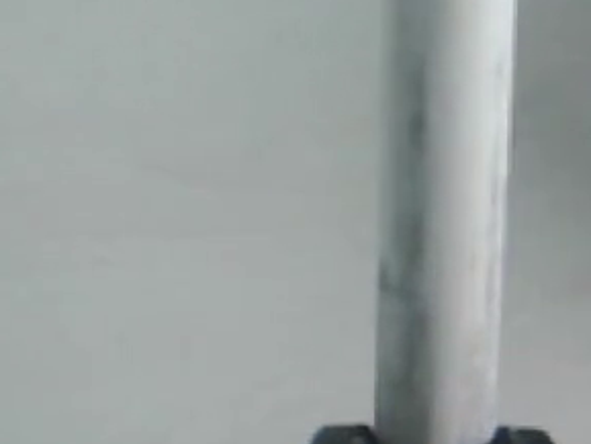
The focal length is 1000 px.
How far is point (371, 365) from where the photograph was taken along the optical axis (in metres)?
0.24

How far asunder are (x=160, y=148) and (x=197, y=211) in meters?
0.02

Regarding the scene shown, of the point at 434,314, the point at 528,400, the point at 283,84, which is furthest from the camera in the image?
the point at 283,84

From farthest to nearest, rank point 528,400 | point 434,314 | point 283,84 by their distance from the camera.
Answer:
point 283,84 > point 528,400 > point 434,314

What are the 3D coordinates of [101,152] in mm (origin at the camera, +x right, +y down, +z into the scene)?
(-47, -17, 259)

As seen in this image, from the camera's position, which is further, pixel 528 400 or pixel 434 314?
pixel 528 400

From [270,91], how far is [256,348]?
2.61 inches

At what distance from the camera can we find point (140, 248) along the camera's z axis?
0.25 metres

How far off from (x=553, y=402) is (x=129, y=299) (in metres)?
0.11

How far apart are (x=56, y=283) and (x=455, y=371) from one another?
0.16 m

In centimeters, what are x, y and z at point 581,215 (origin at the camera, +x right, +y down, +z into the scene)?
(7.3, -0.2, 25.2)

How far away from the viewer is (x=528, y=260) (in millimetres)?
249

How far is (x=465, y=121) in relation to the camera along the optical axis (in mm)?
103

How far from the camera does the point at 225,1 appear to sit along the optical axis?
268mm

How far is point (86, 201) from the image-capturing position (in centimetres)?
25.6

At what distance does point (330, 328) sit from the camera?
24.7cm

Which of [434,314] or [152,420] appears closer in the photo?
[434,314]

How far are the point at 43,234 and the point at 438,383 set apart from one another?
16.5 centimetres

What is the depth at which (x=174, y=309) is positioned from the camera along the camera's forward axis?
0.816 ft

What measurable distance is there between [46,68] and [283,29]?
0.06 m

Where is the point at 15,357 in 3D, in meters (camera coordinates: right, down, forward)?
(-0.064, 0.032, 0.247)

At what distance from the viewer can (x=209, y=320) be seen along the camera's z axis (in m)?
0.25

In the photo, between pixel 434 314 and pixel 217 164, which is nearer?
pixel 434 314
